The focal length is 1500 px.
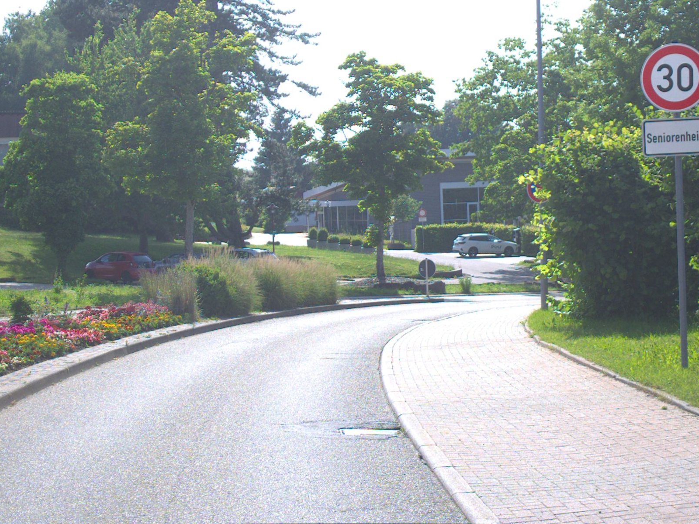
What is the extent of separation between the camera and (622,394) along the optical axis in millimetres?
13385

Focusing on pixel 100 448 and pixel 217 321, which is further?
pixel 217 321

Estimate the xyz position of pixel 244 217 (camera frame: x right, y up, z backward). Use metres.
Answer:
(-5.08, 2.16, -72.63)

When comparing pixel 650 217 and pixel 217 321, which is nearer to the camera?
pixel 650 217

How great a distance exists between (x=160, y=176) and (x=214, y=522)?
124ft

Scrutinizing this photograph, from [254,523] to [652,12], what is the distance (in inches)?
870

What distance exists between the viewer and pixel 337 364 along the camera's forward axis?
19367mm

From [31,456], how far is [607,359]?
7.43 meters

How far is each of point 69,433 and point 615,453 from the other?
4536 millimetres

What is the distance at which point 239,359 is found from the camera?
20.3m

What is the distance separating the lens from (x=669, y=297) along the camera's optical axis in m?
22.3

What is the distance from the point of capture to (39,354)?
56.9ft

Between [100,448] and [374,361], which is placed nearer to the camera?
[100,448]

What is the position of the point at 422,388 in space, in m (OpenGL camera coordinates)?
(0.76, -1.31, -15.57)

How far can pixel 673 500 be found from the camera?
8.29 m

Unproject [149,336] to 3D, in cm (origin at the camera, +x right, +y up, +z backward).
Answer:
(-313, -116, -2347)

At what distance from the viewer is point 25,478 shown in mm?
9826

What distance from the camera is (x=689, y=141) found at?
13.3 m

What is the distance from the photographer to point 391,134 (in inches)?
2265

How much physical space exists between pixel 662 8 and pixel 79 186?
40387mm

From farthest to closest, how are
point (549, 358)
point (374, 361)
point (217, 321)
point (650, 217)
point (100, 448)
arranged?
point (217, 321) > point (650, 217) > point (374, 361) > point (549, 358) > point (100, 448)

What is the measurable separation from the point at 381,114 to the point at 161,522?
52761 millimetres

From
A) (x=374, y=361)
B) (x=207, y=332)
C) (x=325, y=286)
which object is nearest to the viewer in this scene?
(x=374, y=361)
